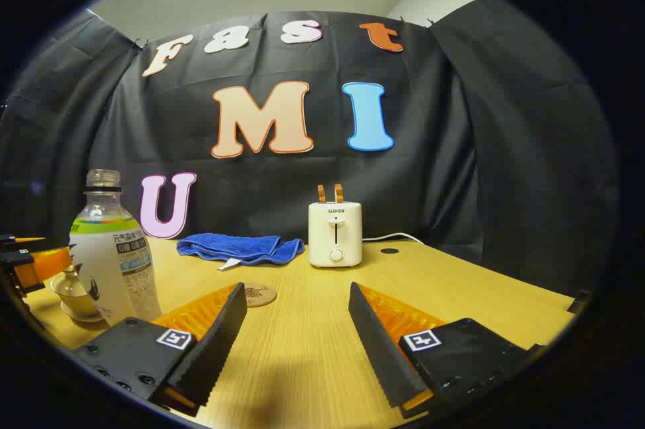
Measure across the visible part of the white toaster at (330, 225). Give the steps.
Physical size ≈ 12.9 cm
Endpoints: (309, 225), (362, 226)
Size in pixels = √((362 - 309)² + (226 - 225)²) = 53 px
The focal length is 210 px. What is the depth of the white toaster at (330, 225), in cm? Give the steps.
Depth = focal length · physical size / size in pixels = 210 · 12.9 / 53 = 51.1 cm
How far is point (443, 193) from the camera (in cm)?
71.6
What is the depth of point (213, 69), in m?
0.732
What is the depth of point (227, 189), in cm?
77.3
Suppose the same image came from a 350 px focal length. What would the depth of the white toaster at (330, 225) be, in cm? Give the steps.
Depth = focal length · physical size / size in pixels = 350 · 12.9 / 53 = 85.2 cm
